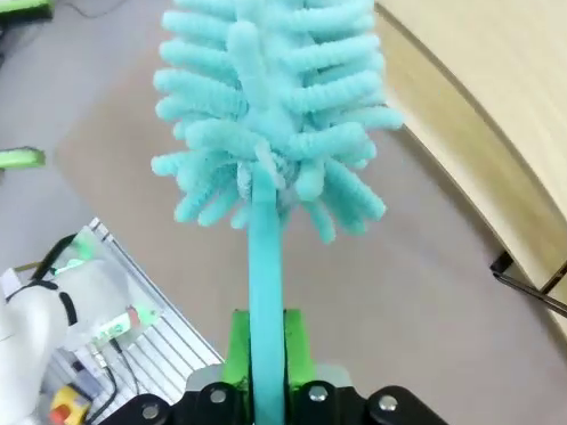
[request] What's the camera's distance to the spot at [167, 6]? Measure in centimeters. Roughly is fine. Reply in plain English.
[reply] From where the picture was taken, the spot at [167, 6] is about 144 centimeters away.
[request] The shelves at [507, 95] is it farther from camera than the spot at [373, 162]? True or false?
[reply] false
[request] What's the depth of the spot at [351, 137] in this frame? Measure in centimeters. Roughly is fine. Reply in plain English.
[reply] Relative to the camera, the spot at [351, 137] sits at a depth of 11 centimeters.
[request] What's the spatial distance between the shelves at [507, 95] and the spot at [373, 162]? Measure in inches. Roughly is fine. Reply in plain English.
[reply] Straight-line distance, the shelves at [507, 95] to the spot at [373, 162]: 14 inches.
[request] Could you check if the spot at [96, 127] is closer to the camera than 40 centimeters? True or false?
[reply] false
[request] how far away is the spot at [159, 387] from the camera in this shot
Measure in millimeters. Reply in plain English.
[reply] The camera sees the spot at [159, 387] at a depth of 768 millimeters.
